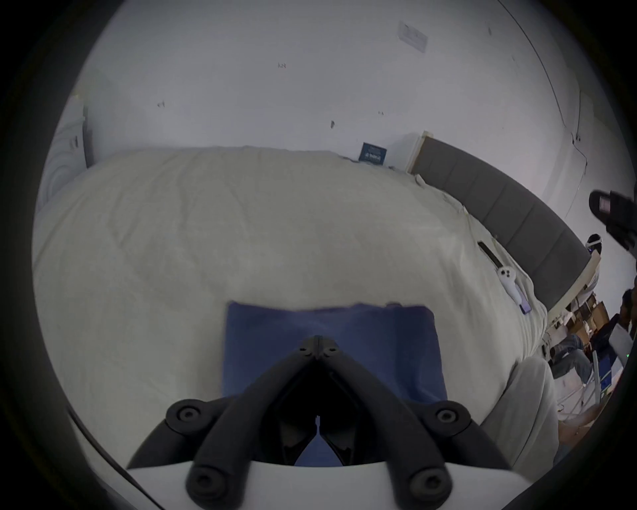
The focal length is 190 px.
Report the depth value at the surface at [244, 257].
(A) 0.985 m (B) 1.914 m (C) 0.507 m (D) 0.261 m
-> (D)
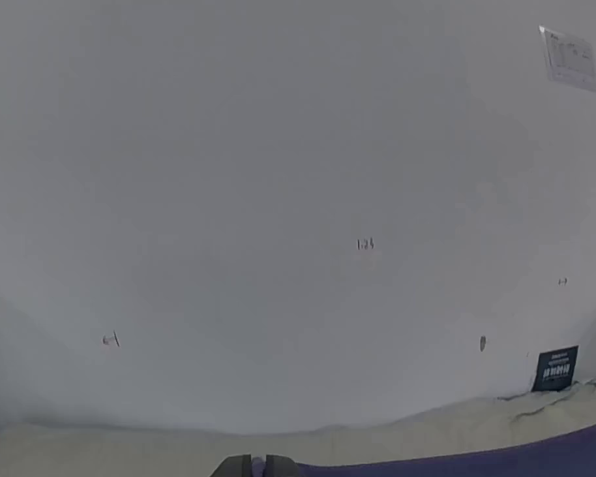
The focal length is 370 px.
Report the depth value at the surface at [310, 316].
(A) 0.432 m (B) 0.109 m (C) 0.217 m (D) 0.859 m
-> (D)
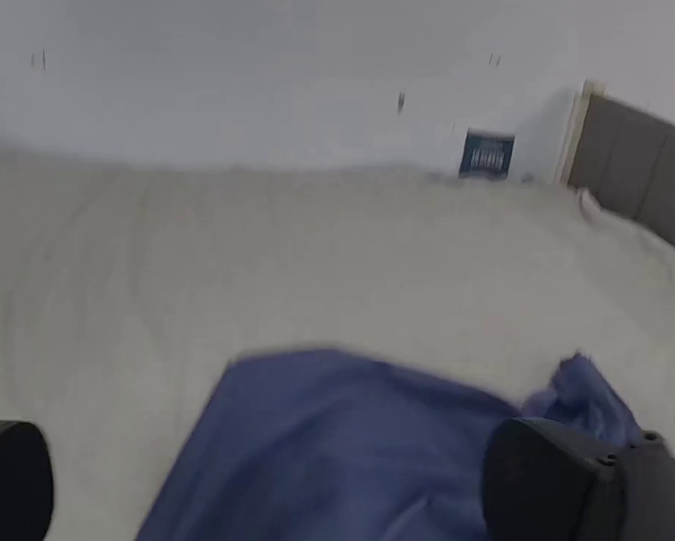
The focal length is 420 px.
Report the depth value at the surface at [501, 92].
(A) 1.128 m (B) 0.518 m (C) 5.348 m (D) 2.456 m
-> (A)
